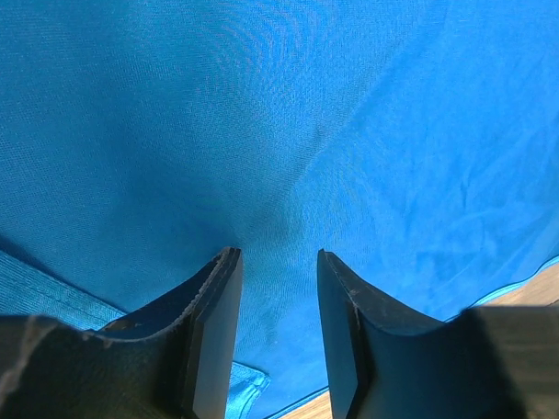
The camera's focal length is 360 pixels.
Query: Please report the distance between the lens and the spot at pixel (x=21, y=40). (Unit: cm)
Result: 9.2 cm
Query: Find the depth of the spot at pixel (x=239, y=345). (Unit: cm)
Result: 18.2 cm
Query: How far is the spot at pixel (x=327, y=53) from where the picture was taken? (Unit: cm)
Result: 13.4 cm
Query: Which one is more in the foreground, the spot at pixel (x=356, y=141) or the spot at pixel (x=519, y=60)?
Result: the spot at pixel (x=356, y=141)
